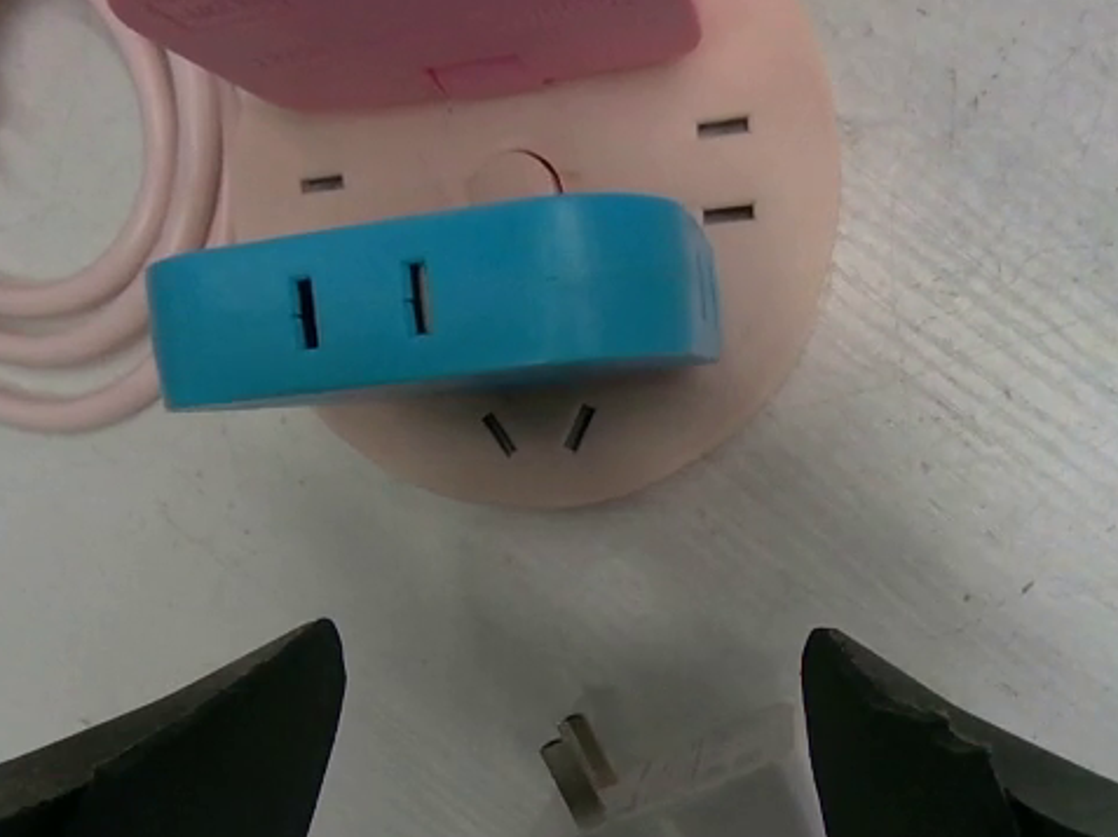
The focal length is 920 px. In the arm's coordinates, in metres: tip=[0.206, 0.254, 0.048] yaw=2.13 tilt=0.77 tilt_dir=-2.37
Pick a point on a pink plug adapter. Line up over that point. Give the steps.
Pink plug adapter: pixel (308, 41)
Going straight down, the gripper lands at: (612, 606)
Gap right in the picture ≈ -0.027 m
Gap up in the picture ≈ 0.084 m
Picture right, in the arm's axes = (cos(yaw), sin(yaw)) = (cos(2.13), sin(2.13)) = (-0.531, 0.848)
Picture up, in the arm's axes = (-sin(yaw), cos(yaw)) = (-0.848, -0.531)
Move = gap right * picture right + gap up * picture up = -0.027 * (-0.531, 0.848) + 0.084 * (-0.848, -0.531) = (-0.057, -0.068) m
New position = tip + move = (0.206, 0.254) + (-0.057, -0.068) = (0.149, 0.186) m
Length of the move = sqrt((-0.057)^2 + (-0.068)^2) = 0.089 m
Lined up before the move (within 0.02 m)? 0.089 >= 0.02, so no
